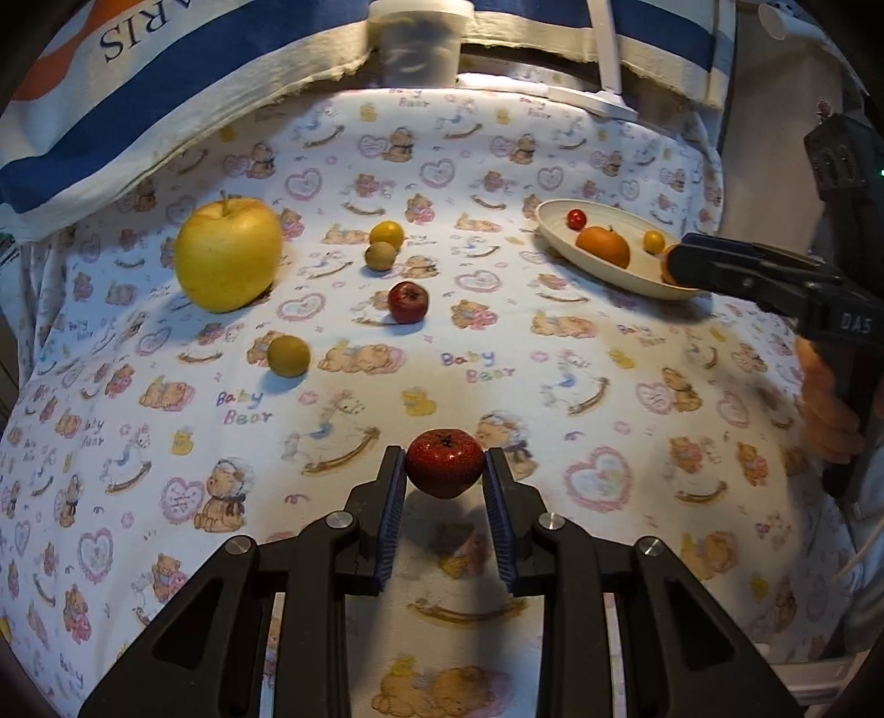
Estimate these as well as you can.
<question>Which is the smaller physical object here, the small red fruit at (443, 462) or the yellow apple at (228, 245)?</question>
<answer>the small red fruit</answer>
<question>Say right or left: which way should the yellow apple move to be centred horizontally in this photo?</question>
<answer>right</answer>
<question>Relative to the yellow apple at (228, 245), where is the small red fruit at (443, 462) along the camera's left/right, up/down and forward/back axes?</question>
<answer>right: 13.8 cm, down: 11.1 cm, back: 6.9 cm</answer>
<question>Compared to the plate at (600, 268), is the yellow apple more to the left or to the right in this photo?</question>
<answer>left</answer>
